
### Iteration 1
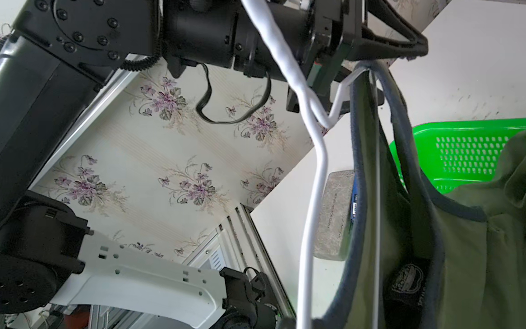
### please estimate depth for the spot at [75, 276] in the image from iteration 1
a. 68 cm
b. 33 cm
b. 33 cm

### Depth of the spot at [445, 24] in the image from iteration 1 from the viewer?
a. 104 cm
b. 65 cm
b. 65 cm


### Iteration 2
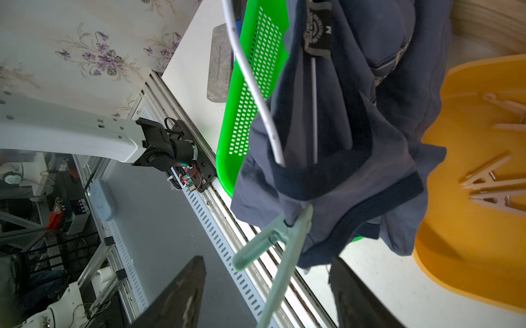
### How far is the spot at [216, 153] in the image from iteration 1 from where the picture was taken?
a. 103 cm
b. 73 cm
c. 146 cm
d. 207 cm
b. 73 cm


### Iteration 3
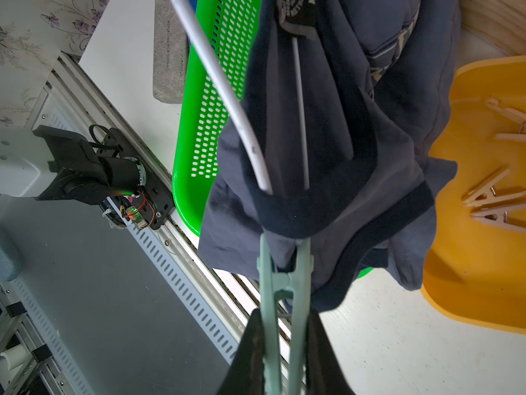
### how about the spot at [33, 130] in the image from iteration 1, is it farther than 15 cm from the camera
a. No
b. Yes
b. Yes

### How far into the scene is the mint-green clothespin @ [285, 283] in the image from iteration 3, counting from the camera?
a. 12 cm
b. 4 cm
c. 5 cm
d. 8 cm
d. 8 cm

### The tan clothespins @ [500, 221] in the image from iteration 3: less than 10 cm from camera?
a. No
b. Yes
a. No

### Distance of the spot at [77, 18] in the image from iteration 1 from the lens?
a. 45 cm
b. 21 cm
b. 21 cm

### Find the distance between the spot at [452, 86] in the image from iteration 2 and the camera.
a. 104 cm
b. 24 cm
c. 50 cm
b. 24 cm

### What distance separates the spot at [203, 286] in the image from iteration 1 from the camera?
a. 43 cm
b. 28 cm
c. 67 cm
a. 43 cm

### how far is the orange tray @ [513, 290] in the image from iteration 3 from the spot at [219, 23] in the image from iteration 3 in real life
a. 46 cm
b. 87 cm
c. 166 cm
a. 46 cm

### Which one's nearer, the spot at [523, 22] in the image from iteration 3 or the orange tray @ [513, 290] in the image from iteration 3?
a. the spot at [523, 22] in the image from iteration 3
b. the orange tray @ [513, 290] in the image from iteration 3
a. the spot at [523, 22] in the image from iteration 3

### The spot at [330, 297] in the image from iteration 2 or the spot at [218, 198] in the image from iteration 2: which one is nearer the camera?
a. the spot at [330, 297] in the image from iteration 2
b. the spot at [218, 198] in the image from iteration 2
a. the spot at [330, 297] in the image from iteration 2

